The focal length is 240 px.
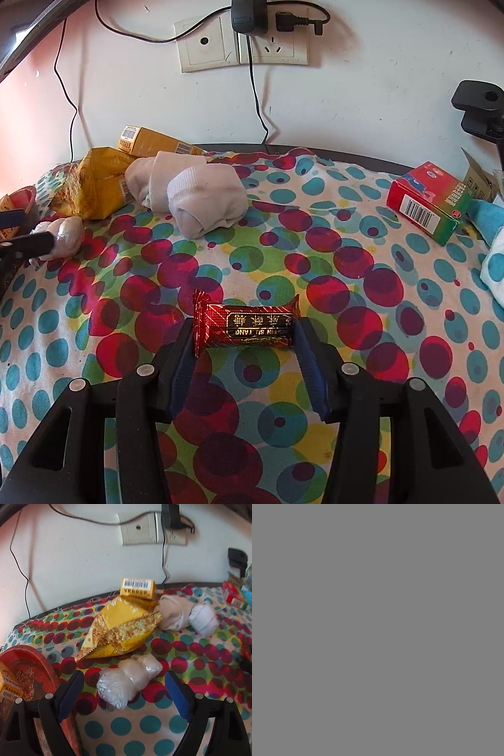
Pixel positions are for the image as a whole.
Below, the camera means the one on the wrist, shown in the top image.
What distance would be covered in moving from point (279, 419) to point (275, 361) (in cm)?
3.1

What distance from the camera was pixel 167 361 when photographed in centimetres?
7.5

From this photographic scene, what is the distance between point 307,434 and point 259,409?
2.6 centimetres

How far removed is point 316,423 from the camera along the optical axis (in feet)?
0.292

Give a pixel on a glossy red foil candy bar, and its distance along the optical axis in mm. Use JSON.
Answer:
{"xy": [246, 325], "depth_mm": 106}

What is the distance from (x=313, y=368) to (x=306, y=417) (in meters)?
0.040

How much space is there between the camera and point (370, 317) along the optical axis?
0.127 metres

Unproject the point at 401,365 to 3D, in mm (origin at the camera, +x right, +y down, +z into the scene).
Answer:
(84, 62, 104)

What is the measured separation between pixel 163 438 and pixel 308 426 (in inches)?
2.78

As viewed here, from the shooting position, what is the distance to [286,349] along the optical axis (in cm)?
11.5

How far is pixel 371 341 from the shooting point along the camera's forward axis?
0.116 m

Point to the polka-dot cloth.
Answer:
(362, 279)

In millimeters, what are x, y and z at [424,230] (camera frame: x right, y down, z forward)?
(153, -21, 172)

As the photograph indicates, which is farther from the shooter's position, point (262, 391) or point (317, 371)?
point (262, 391)

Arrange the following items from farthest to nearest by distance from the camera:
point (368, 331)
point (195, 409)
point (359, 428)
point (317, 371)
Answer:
1. point (368, 331)
2. point (195, 409)
3. point (317, 371)
4. point (359, 428)

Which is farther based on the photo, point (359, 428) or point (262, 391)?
point (262, 391)

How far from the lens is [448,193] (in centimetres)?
16.9

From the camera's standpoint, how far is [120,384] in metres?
0.059

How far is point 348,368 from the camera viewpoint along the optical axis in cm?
7.0
